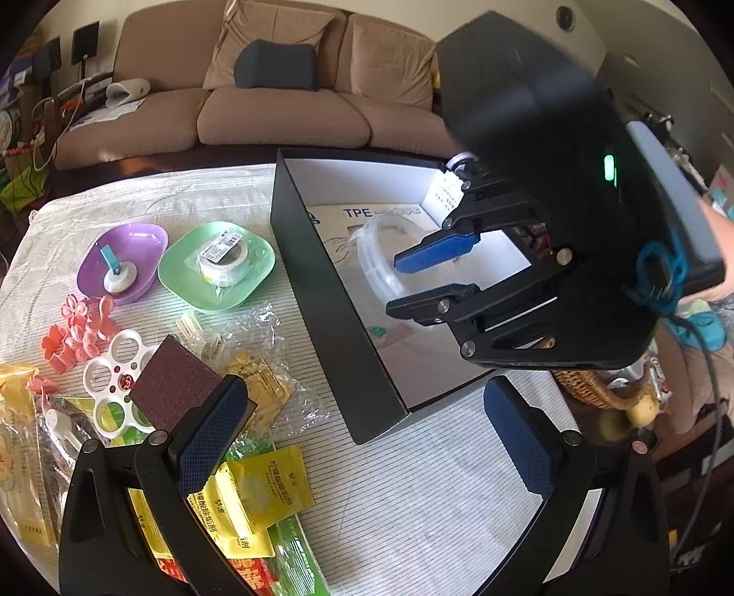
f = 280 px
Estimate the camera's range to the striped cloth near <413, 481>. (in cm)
22.1 centimetres
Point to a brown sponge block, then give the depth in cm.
<171, 385>, 16.7 centimetres
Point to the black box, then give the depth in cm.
<320, 284>, 23.0 centimetres
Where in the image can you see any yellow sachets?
<261, 494>
